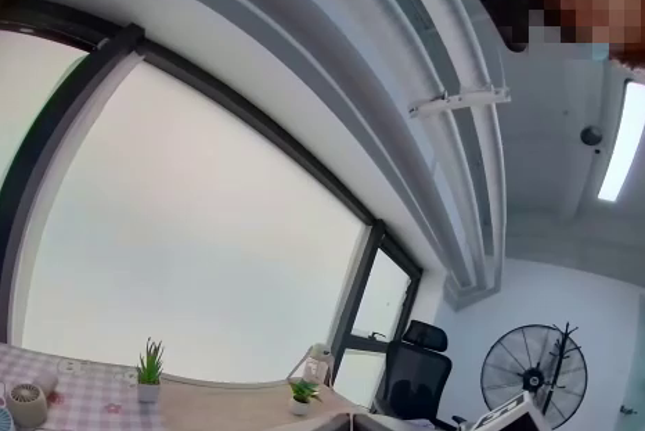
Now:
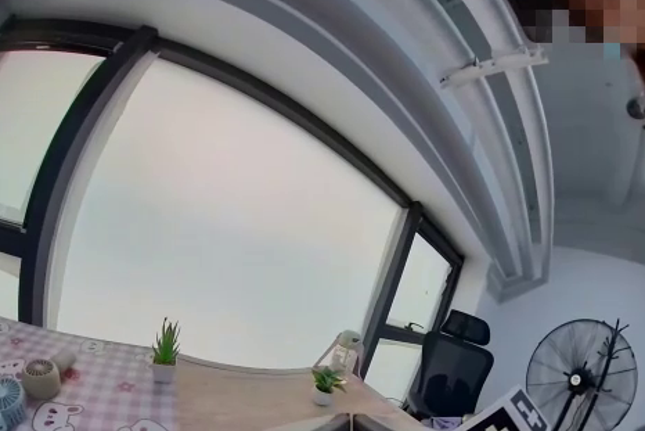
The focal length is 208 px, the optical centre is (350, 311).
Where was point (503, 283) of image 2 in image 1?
[458, 293]
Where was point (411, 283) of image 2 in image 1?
[374, 295]
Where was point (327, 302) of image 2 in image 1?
[295, 316]
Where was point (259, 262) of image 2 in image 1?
[229, 277]
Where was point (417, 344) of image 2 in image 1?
[380, 352]
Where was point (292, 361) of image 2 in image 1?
[262, 374]
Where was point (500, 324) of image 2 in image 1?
[456, 331]
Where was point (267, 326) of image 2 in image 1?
[237, 340]
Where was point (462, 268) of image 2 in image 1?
[421, 280]
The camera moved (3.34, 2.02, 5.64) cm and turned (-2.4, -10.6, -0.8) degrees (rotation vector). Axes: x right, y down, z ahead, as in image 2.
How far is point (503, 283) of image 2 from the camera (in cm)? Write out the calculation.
In image 1: (458, 293)
Lens distortion: too large to triangulate
Depth ≈ 228.4 cm
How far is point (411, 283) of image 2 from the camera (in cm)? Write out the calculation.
In image 1: (374, 295)
Lens distortion: small
Without the rotation = (374, 295) rotated by (2.4, 10.6, 0.8) degrees = (415, 286)
Disparity in x = 415 - 411 = 4 px, too small to triangulate
Depth ≈ 155.1 cm
